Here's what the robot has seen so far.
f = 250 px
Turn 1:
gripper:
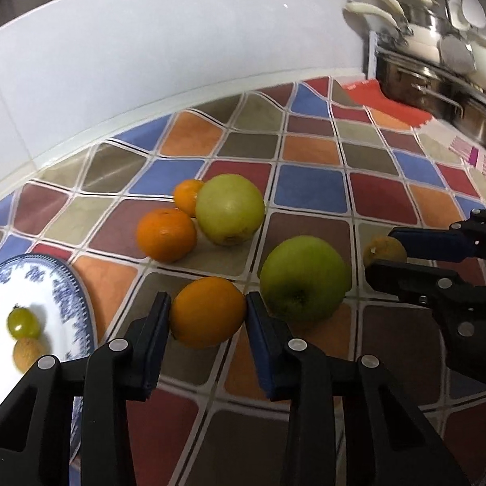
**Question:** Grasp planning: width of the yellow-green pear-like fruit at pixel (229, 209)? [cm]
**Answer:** Approximately 4.8 cm

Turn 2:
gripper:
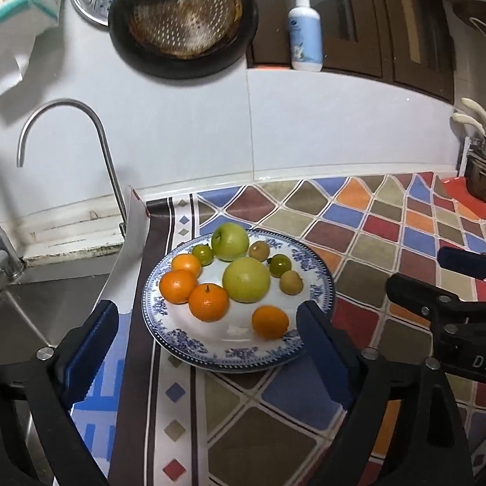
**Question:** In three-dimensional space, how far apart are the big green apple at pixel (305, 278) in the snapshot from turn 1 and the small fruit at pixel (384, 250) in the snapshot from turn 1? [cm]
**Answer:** Approximately 5.2 cm

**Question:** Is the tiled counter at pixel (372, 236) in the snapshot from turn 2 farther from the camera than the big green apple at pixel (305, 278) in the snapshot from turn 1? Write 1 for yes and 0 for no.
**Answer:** 1

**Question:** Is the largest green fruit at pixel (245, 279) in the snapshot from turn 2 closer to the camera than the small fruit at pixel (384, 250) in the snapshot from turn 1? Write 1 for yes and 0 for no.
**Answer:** 0

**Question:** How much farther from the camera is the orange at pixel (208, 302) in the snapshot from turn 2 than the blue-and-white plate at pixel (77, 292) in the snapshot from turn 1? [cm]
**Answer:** 7.4 cm

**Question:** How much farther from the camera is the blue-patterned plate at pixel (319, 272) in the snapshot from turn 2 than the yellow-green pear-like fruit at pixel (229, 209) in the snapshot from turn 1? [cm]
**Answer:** 11.2 cm

